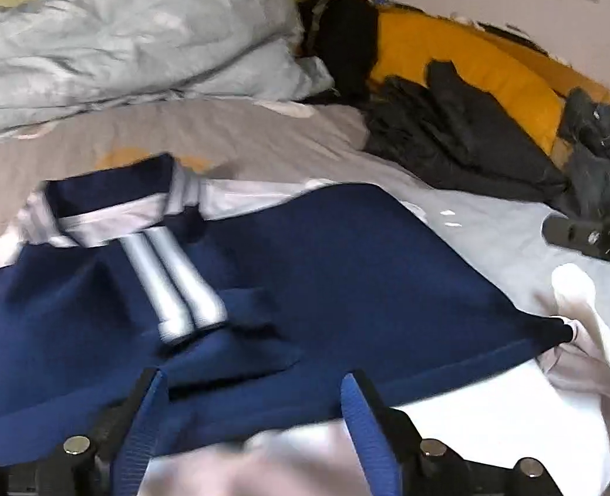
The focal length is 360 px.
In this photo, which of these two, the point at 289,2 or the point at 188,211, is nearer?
the point at 188,211

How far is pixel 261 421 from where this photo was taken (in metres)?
0.147

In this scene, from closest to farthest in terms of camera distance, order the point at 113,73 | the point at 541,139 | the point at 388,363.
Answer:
the point at 388,363, the point at 113,73, the point at 541,139

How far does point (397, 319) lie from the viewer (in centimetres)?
23.7

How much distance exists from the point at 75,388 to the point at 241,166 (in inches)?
12.43

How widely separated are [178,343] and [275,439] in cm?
7.5

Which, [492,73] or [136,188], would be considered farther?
[492,73]

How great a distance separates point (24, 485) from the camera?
0.049 metres

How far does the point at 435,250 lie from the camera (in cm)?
29.7

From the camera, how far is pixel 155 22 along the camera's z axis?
48.5 centimetres

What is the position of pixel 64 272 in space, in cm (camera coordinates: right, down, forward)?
(-15.6, 1.3, 19.7)

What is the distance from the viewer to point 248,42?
1.886ft

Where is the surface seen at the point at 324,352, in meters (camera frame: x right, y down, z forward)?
(0.013, 0.061, 0.205)

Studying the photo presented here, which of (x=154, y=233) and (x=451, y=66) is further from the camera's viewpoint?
(x=451, y=66)

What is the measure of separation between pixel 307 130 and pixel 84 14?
1.497 ft

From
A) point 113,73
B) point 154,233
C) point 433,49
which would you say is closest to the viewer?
point 154,233

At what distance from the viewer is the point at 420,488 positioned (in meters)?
0.062

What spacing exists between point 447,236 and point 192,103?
0.479m

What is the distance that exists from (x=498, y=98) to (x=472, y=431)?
25.28 inches

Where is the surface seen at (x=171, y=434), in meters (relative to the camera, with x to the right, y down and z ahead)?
(-0.058, 0.083, 0.137)

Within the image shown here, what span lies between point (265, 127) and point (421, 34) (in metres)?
0.499

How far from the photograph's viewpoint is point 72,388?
149 mm

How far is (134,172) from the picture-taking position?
305mm
